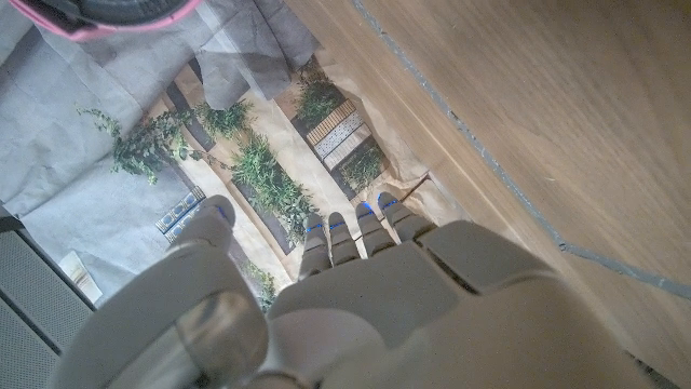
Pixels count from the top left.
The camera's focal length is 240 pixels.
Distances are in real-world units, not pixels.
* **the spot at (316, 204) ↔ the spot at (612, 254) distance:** 44.9 cm
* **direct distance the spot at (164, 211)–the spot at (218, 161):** 17.8 cm
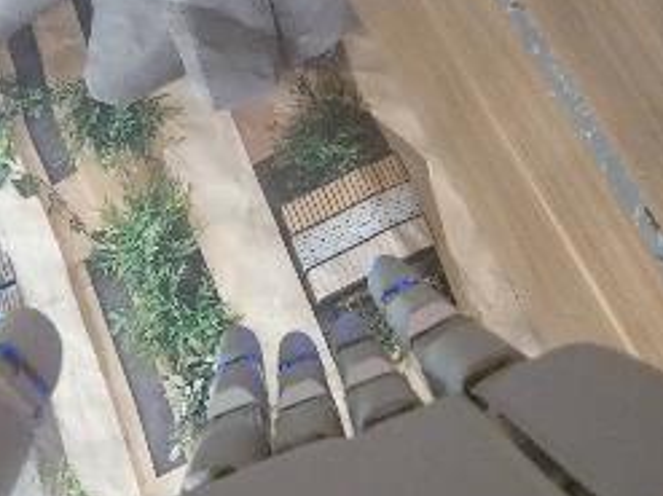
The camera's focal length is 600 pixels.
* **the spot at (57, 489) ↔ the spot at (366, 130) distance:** 42.1 cm
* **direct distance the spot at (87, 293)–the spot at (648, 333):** 46.3 cm
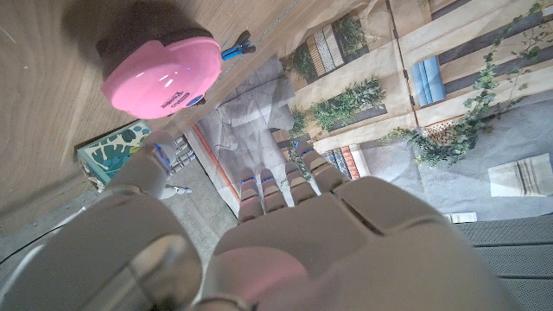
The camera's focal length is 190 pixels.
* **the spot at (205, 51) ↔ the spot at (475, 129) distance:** 75.7 cm
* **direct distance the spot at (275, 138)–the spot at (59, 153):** 70.6 cm
